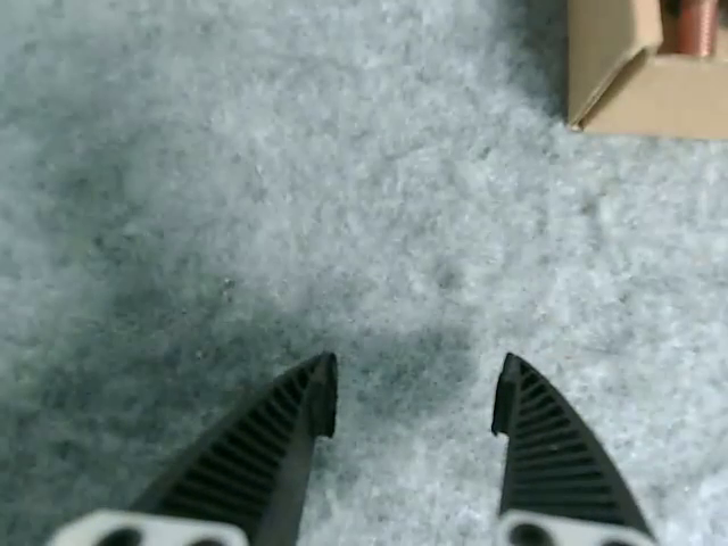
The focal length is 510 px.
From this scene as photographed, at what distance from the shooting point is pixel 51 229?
0.14 m

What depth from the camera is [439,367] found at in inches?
5.29

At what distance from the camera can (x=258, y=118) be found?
14.4cm

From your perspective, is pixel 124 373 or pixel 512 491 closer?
pixel 512 491

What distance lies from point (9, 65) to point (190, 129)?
0.06 metres

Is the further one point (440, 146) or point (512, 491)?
point (440, 146)

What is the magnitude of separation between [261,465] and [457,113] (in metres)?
0.11

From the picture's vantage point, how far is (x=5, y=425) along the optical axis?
130 mm

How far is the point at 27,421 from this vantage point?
0.13 meters

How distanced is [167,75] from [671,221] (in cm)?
14.6

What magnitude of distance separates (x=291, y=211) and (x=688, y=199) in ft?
0.36

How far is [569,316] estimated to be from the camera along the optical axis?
13.7 centimetres

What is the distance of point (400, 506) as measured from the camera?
0.13 metres

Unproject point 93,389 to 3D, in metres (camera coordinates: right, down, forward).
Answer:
(-0.073, 0.030, 0.132)

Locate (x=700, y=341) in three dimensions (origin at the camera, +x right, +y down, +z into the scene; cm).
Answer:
(8.5, 1.8, 13.6)

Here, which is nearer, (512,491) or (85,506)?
(512,491)

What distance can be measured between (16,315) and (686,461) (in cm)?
17.7

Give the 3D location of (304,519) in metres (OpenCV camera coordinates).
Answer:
(-0.018, 0.061, 0.128)

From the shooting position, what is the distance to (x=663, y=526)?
0.13 metres

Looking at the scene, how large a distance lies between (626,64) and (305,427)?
0.350ft

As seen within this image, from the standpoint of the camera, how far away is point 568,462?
88 mm
